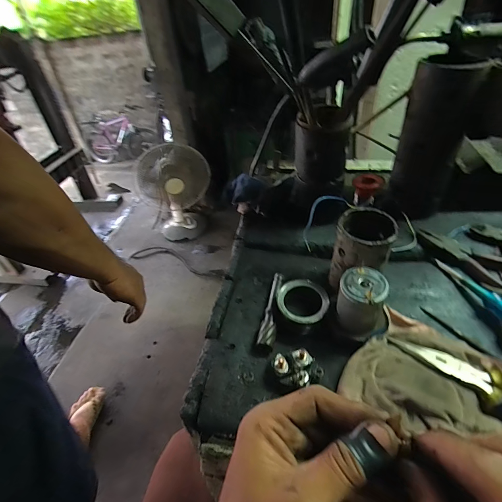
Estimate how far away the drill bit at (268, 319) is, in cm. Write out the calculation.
Edges: (283, 277), (261, 352)
True size ≈ 10.2 cm
Size in the image = √((283 - 261)² + (352 - 277)²) = 78 px
Focal length ≈ 310 px
Depth = focal length · true size / size in the image = 310 · 10.2 / 78 = 40.5 cm
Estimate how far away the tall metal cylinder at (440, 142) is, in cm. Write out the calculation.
Edges: (454, 61), (411, 218)
True size ≈ 25.4 cm
Size in the image = √((454 - 411)² + (218 - 61)²) = 163 px
Depth = focal length · true size / size in the image = 310 · 25.4 / 163 = 48.3 cm
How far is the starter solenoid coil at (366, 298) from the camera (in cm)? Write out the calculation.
Edges: (362, 266), (362, 340)
True size ≈ 8.7 cm
Size in the image = 340 - 266 = 74 px
Depth = focal length · true size / size in the image = 310 · 8.7 / 74 = 36.4 cm
